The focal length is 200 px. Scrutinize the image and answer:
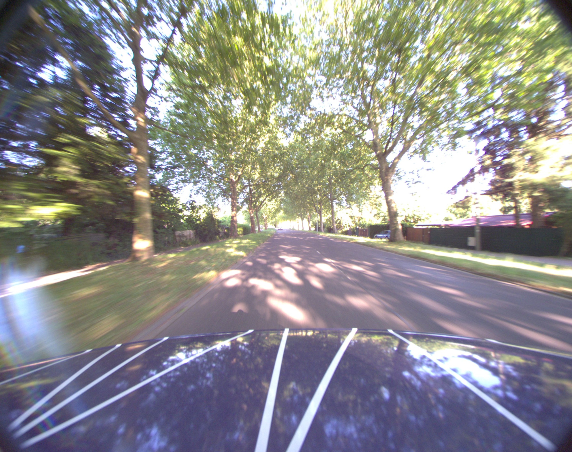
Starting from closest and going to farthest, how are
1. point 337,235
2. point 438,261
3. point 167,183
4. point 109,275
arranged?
1. point 109,275
2. point 438,261
3. point 167,183
4. point 337,235

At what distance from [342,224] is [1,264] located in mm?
45666

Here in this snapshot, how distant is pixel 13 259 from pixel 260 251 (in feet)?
34.5

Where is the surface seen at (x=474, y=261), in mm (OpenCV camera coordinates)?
(8231, 1460, 8815)

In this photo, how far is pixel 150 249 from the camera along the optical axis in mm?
7979

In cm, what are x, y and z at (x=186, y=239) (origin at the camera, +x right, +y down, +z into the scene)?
(-1127, 123, 2241)

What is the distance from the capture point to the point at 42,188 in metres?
6.04

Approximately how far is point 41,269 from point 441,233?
27.0m

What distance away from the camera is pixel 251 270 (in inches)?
295

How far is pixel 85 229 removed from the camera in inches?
512

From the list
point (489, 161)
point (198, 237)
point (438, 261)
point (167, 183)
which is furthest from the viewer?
point (198, 237)

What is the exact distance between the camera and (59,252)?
31.1ft

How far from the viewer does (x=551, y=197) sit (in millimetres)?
9257

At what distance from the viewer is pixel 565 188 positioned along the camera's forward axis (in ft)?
34.8

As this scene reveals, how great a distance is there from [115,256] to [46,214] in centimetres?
809

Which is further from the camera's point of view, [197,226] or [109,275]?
[197,226]

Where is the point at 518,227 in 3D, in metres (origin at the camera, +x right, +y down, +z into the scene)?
(15.26, -0.02, 13.25)

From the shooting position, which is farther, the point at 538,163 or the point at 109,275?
the point at 538,163

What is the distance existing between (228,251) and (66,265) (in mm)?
7532

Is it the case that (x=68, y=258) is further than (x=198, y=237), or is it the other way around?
(x=198, y=237)

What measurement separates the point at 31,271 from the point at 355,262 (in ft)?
45.4

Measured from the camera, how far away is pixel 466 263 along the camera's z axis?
747 centimetres

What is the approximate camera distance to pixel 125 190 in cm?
765
